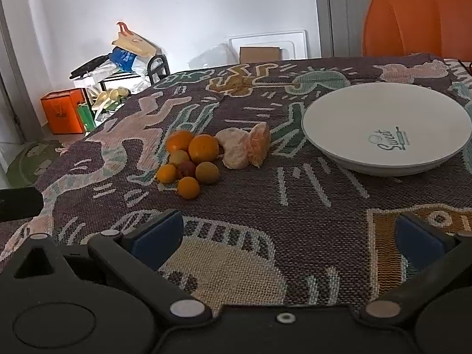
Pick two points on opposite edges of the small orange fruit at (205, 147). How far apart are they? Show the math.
Real span ≈ 4.0 cm
Endpoints: (187, 150), (219, 146)
Span in the image = sqrt((219 - 187)^2 + (150 - 146)^2) = 32 px
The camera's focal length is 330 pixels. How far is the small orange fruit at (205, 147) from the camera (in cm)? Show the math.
Distance = focal length * real span / span in the image = 330 * 4.0 / 32 = 41.2 cm
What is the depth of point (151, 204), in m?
0.349
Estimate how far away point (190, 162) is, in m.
0.385
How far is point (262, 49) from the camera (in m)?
1.922
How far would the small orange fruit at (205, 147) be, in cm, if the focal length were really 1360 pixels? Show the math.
Distance = focal length * real span / span in the image = 1360 * 4.0 / 32 = 170.0 cm
